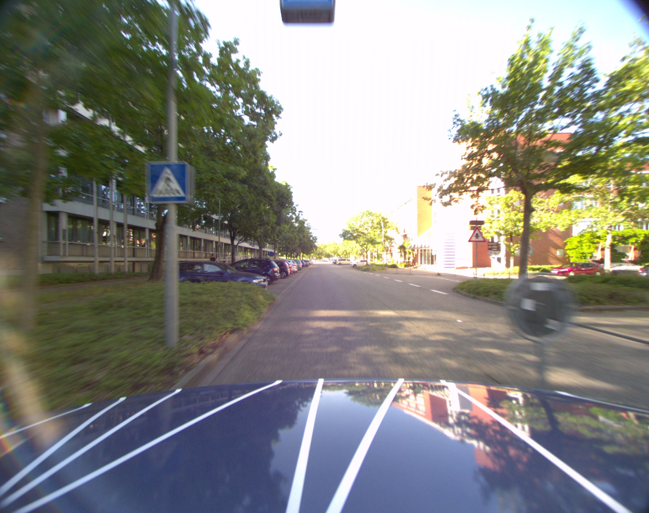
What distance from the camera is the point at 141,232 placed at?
934 inches

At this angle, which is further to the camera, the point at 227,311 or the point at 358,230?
the point at 358,230

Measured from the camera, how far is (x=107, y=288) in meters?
11.3

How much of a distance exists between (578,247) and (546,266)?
4323mm

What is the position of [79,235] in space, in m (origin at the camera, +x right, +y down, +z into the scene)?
(-18.34, -1.60, 17.54)

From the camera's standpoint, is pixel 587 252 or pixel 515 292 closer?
pixel 515 292

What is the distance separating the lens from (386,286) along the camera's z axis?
14.5 m

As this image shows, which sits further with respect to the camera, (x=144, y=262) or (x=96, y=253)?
(x=144, y=262)

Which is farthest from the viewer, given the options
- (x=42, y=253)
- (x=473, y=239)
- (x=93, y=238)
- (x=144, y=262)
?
(x=144, y=262)

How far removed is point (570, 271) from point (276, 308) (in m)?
31.7

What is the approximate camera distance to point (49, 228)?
50.6 ft

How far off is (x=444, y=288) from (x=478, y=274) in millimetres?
16477

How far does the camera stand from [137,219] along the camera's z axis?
21.6 meters

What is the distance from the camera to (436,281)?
1843cm

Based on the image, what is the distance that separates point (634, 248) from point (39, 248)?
213 feet

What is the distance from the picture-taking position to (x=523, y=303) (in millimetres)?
2173

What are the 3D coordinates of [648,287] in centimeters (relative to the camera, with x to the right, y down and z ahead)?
(1316, 126, 974)

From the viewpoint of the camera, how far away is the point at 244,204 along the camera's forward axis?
15275 millimetres

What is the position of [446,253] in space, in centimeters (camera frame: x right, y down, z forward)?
(1643, -36, 3207)

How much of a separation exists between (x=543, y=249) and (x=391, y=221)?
2374 cm

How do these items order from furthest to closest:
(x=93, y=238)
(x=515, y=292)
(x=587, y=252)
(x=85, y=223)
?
1. (x=587, y=252)
2. (x=85, y=223)
3. (x=93, y=238)
4. (x=515, y=292)

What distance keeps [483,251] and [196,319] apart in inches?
1510

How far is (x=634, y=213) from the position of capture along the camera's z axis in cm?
1618
